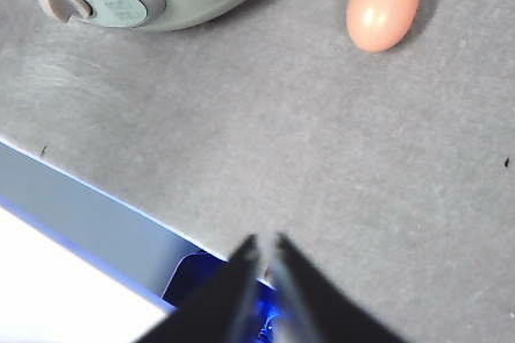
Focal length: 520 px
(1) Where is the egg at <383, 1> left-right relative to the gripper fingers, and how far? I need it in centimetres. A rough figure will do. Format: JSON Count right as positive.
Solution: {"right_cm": 7}
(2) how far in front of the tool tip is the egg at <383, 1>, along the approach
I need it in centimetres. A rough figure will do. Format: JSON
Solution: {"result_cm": 22}
